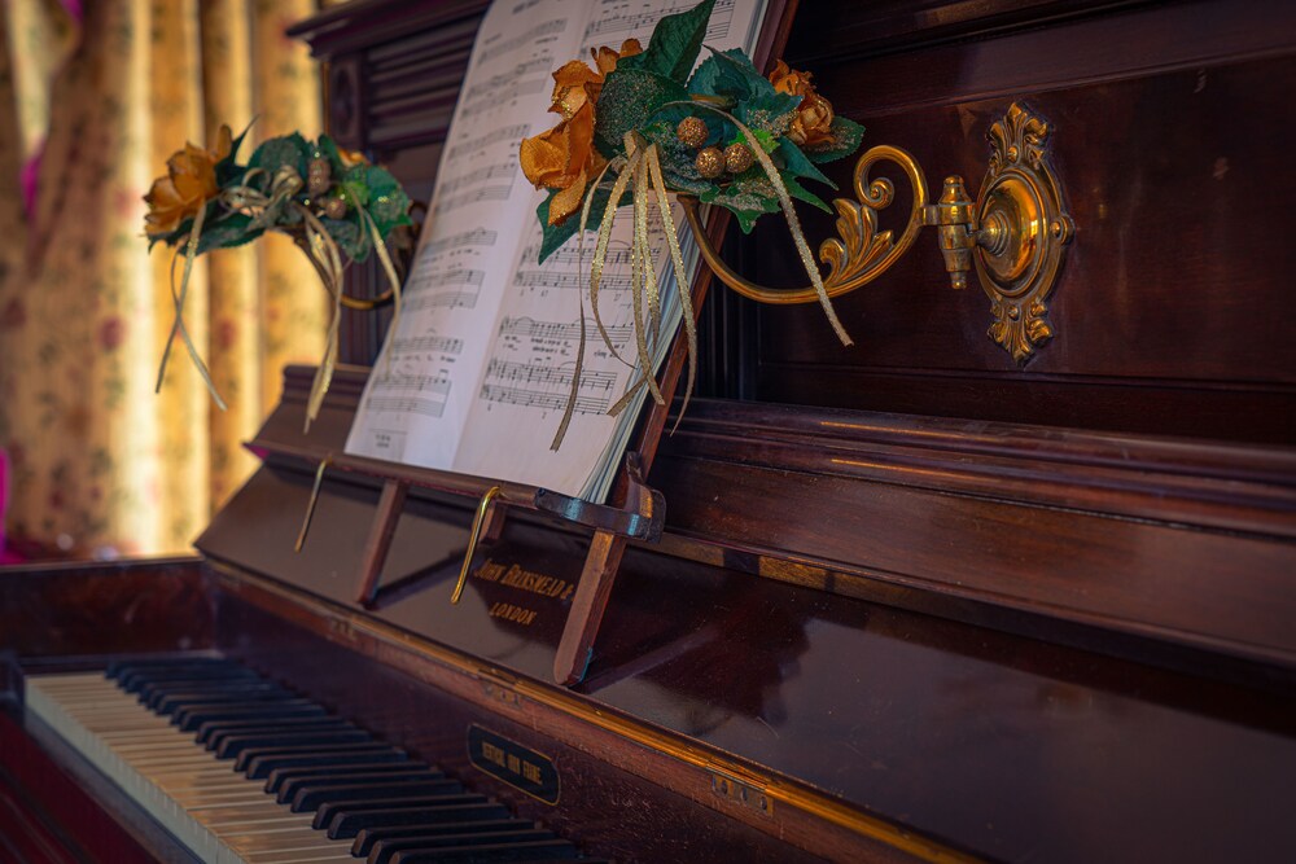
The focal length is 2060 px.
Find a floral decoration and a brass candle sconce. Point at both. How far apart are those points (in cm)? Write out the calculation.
Floral decoration: at (281, 204), depth ≈ 128.0 cm
Brass candle sconce: at (960, 224), depth ≈ 93.5 cm
Offset in the image plane ≈ 37.2 cm
Depth offset = 128.0 − 93.5 = 34.5 cm
Total distance = √(offset in the image plane² + depth offset²) = √(37.2² + 34.5²) = 50.7 cm
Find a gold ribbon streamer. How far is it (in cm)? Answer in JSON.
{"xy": [581, 299], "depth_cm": 99.0}
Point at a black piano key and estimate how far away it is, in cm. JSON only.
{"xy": [412, 818], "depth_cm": 102.9}
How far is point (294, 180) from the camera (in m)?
1.273
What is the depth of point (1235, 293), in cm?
86.3
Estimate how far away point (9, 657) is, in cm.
144.9
